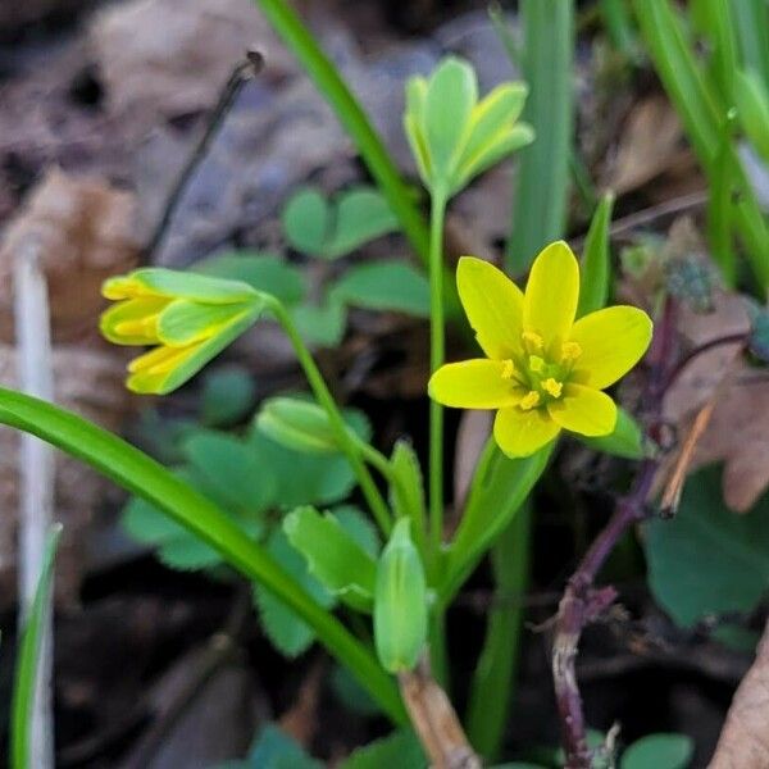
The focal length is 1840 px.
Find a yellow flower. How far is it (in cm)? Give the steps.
Position in the image: (538, 354)
Edge pixels: (459, 295), (615, 405)
Apparent size = sqrt((615 - 459)**2 + (405 - 295)**2) = 191 px
Real size ~ 2.2 cm
Depth = focal length * real size / apparent size = 1840 * 2.2 / 191 = 21.2 cm
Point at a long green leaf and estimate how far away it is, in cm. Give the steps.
Position in the image: (500, 638)
Edge pixels: (482, 754), (526, 500)
Apparent size = sqrt((526 - 482)**2 + (754 - 500)**2) = 258 px
Real size ~ 3.7 cm
Depth = focal length * real size / apparent size = 1840 * 3.7 / 258 = 26.4 cm
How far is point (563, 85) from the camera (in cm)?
28.4
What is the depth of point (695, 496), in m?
0.262
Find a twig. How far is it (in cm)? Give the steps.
Position in the image: (203, 146)
Edge pixels: (144, 259), (254, 51)
Apparent size = sqrt((254 - 144)**2 + (259 - 51)**2) = 235 px
Real size ~ 3.5 cm
Depth = focal length * real size / apparent size = 1840 * 3.5 / 235 = 27.4 cm
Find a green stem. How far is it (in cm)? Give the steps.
Position in the image: (435, 365)
Edge pixels: (435, 553), (437, 189)
Apparent size = sqrt((437 - 435)**2 + (553 - 189)**2) = 364 px
Real size ~ 4.8 cm
Depth = focal length * real size / apparent size = 1840 * 4.8 / 364 = 24.3 cm
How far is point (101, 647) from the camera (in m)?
0.288
